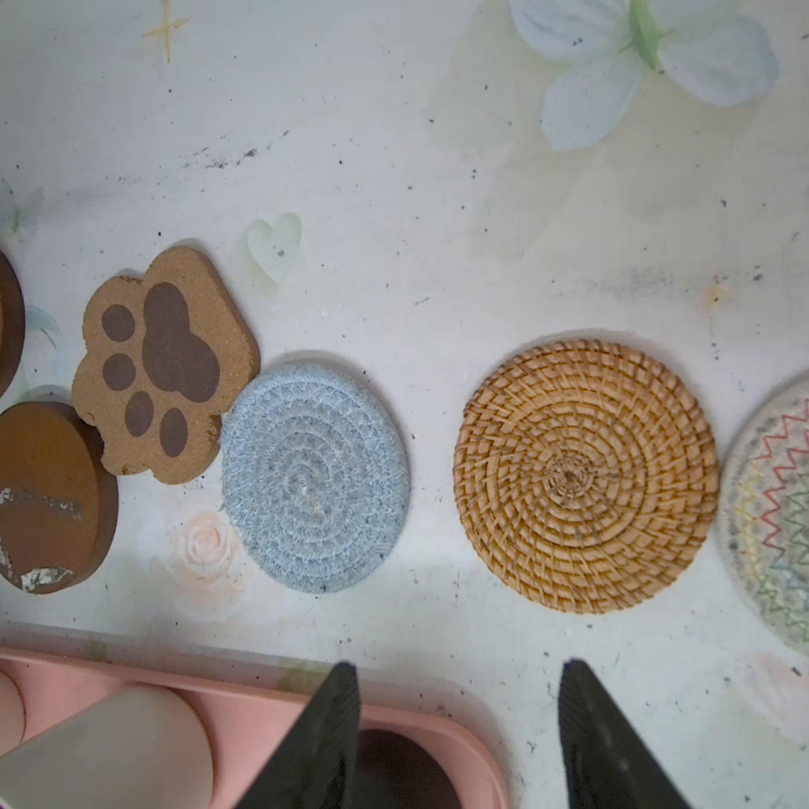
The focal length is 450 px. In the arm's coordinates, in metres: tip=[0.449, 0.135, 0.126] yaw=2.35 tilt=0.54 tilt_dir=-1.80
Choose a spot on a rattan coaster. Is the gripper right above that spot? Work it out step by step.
Rattan coaster: pixel (584, 476)
Spot straight below the gripper: (529, 548)
Offset right in the image ~ 0.023 m
Offset up in the image ~ 0.029 m
Image right, in the arm's axes = (cos(yaw), sin(yaw)) = (cos(2.35), sin(2.35)) = (-0.703, 0.711)
Image up, in the arm's axes = (-sin(yaw), cos(yaw)) = (-0.711, -0.703)
Move = offset right * image right + offset up * image up = 0.023 * (-0.703, 0.711) + 0.029 * (-0.711, -0.703) = (-0.037, -0.004) m
Target = tip + move = (0.449, 0.135) + (-0.037, -0.004) = (0.412, 0.131) m
Length of the move = sqrt((-0.037)**2 + (-0.004)**2) = 0.037 m
Lined up (within 0.02 m)? 0.037 >= 0.02, so no
